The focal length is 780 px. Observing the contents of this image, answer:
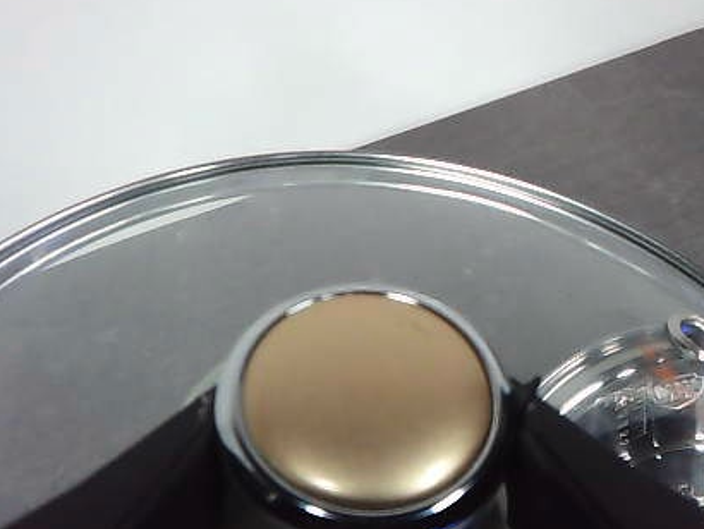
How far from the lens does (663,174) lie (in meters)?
0.677

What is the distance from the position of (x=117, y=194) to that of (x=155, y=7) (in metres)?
0.526

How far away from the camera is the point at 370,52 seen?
75.2 cm

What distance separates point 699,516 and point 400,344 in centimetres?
4.6

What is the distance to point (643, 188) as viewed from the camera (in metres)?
0.672

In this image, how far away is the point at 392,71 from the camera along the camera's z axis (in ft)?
2.535

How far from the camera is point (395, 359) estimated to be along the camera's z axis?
11.4 cm

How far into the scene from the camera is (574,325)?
18.6 cm

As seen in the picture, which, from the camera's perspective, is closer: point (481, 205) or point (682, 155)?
point (481, 205)

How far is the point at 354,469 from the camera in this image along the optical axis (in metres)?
0.102

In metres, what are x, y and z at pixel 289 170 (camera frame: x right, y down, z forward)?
(-0.017, -0.025, 0.208)

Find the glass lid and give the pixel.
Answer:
(114, 284)

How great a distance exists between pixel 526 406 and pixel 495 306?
0.076 meters

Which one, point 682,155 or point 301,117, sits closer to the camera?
point 682,155

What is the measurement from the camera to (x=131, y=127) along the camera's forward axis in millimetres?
733

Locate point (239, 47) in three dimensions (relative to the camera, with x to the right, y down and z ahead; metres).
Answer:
(-0.103, -0.199, 0.713)

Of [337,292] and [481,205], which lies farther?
[481,205]

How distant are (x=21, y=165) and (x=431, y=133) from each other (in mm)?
405
